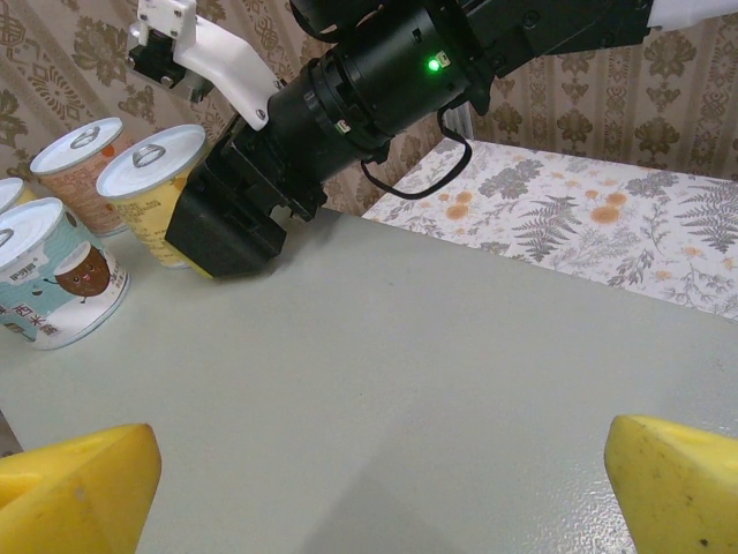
Operator: Tell me: the yellow-labelled can at (x=144, y=173) or point (x=660, y=529), which is nearer the camera?
Robot: Point (x=660, y=529)
Operator: depth of point (x=690, y=222)
Report lengths in millimeters.
Robot: 638 mm
Operator: What is the distance between the camera and point (x=609, y=55)? Report lengths in millimeters.
Robot: 717 mm
Operator: Depth-wise, how much farther is point (x=565, y=245) than point (x=6, y=146)? Report lengths in millimeters.
Robot: 200 mm
Operator: Find the distance between point (x=270, y=284) and the camera. Report lengths in millimeters.
Robot: 259 mm
Operator: Depth to point (x=25, y=274), please. Report lengths in millimeters.
Robot: 246 mm
